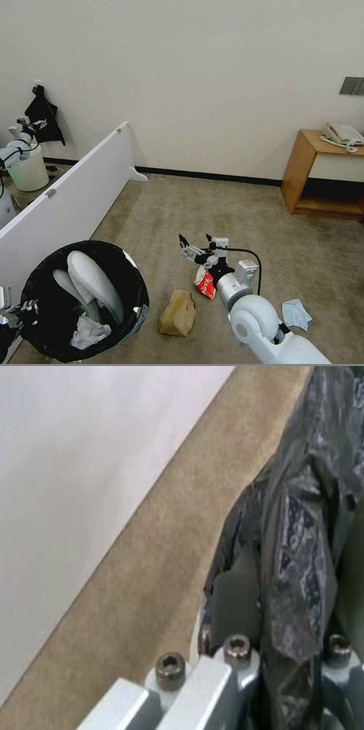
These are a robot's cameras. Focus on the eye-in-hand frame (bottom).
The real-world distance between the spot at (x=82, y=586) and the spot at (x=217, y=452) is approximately 35.0 centimeters.
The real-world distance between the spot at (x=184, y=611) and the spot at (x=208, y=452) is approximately 28.1 centimeters.
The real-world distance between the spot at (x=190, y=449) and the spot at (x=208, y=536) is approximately 16.4 centimeters.
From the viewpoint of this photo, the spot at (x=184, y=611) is 57.8 centimeters away.
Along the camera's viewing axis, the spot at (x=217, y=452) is 72.7 centimeters out.
